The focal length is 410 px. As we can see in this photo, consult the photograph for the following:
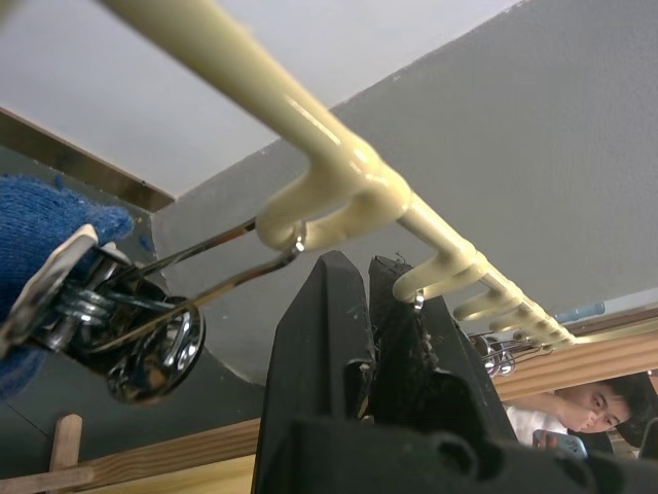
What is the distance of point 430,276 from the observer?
7.7cm

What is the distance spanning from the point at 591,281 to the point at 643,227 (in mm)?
93

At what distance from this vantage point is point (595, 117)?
578mm

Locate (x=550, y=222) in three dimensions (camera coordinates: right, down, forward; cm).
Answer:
(32.9, -3.4, 60.1)

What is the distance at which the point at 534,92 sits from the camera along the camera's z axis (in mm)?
630

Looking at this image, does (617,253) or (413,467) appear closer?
(413,467)

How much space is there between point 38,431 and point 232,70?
92.1 cm

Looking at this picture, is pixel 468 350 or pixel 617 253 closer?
pixel 468 350

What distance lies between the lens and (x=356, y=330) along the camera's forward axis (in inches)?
2.72

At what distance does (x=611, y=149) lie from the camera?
0.563 m

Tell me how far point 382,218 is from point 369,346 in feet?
0.072

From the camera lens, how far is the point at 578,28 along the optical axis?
599mm

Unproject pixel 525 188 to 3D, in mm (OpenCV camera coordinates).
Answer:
(303, -88, 625)

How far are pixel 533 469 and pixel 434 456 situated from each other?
0.015 meters

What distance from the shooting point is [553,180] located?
1.981 feet

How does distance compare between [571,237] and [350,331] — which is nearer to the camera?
[350,331]

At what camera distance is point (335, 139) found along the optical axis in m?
0.063

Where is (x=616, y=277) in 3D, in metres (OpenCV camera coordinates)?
(0.388, 0.042, 0.544)

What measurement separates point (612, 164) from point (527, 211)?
12.4cm

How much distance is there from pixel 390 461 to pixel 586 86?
2.299ft

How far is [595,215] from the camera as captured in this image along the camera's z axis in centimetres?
56.7

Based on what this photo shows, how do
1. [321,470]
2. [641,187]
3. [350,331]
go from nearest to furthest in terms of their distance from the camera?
1. [321,470]
2. [350,331]
3. [641,187]

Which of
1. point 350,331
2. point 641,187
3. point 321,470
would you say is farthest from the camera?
point 641,187
